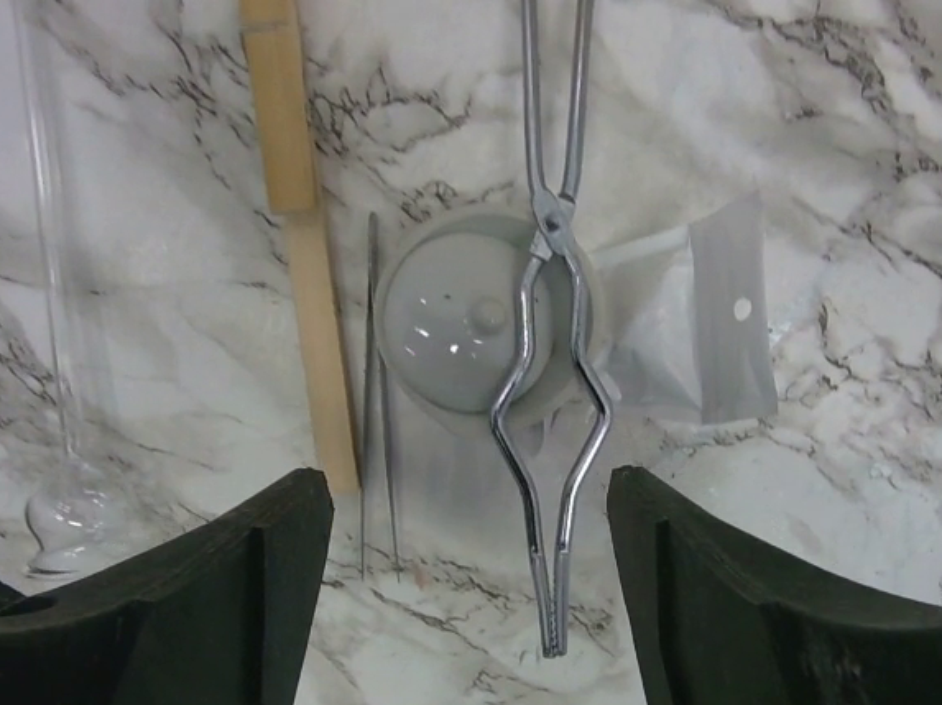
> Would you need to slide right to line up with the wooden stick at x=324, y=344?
No.
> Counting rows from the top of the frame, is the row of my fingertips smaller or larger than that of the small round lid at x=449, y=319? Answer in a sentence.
The row number is larger for the fingertips.
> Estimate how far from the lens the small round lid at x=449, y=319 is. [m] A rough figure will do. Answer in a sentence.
It's 0.18 m away.
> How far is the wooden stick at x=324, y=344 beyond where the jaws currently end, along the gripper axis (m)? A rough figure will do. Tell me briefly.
0.06 m more.
